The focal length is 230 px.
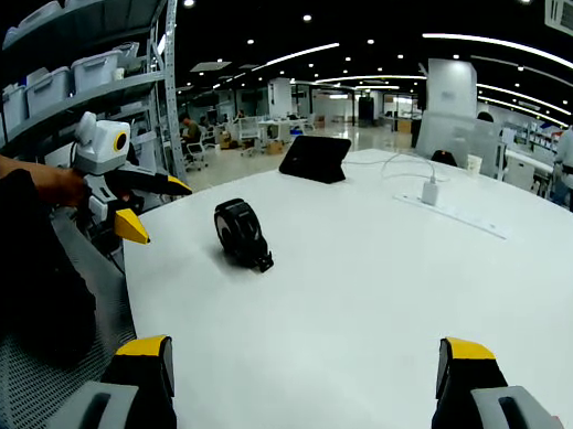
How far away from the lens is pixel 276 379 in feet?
0.56

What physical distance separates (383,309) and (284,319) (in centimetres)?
11.4

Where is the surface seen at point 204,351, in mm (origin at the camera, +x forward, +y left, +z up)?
(203, 88, -140)

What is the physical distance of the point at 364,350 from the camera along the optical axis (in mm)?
191

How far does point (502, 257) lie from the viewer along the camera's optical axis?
0.897ft

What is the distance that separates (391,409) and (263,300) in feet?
0.62

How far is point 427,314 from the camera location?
8.41 inches

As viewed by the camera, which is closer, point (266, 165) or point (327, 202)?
point (327, 202)

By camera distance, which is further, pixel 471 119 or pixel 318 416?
pixel 471 119

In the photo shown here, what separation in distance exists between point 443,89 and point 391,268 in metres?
4.92

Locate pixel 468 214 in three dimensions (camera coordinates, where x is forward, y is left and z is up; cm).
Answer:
(41.9, -41.7, 0.5)

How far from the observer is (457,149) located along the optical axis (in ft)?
2.97

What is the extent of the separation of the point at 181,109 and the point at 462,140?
5.90m

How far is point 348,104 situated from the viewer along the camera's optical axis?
495.4 cm

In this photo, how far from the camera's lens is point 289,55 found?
13.881 ft

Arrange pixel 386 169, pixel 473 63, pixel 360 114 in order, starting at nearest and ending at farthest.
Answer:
pixel 386 169 → pixel 473 63 → pixel 360 114

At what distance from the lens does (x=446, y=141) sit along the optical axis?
3.129 ft

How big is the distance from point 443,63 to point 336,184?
4865mm

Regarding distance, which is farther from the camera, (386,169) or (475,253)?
(386,169)

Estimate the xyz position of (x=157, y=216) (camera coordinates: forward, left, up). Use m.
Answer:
(0.535, 0.331, -0.002)

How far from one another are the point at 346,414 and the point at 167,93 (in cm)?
116.6

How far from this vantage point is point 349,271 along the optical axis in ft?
0.99

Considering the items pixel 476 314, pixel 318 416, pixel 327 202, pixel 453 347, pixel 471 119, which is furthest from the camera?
pixel 471 119
